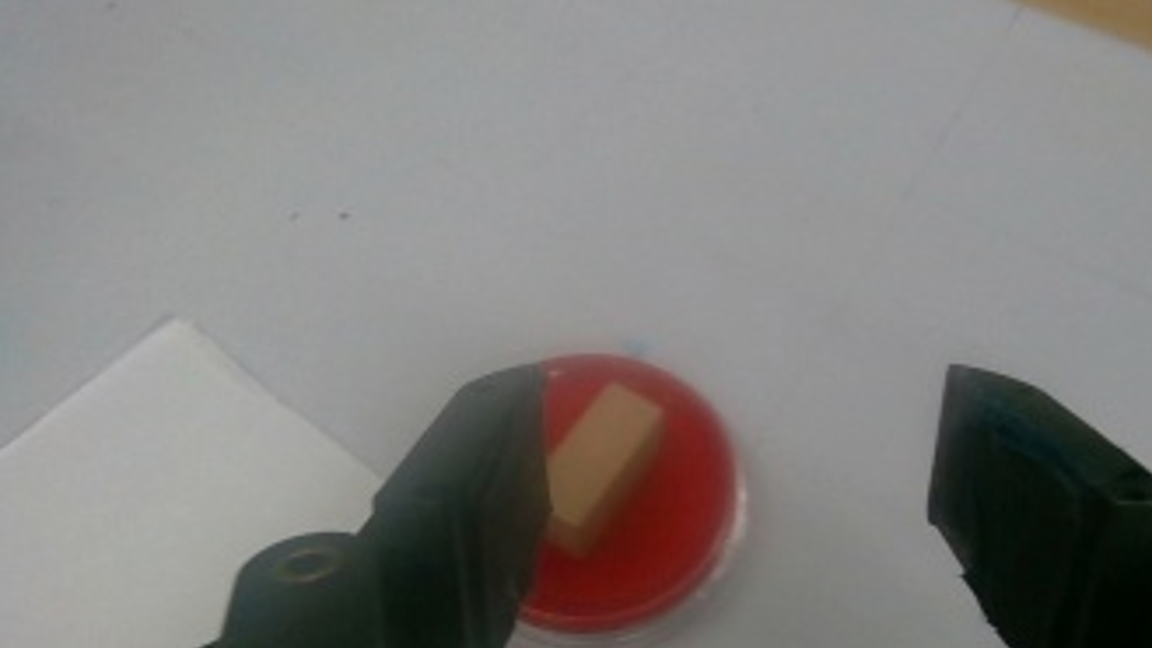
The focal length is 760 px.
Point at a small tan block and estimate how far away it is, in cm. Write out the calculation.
Pixel: (604, 457)
Edge pixels: (550, 531), (642, 399)
Apparent size = √((642 − 550)² + (531 − 399)²) = 161 px
Actual size ≈ 3.7 cm
Depth = focal length × actual size ÷ apparent size = 760 × 3.7 ÷ 161 = 17.5 cm
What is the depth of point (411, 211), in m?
0.25
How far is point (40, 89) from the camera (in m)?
0.27
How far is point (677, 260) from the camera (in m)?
0.25
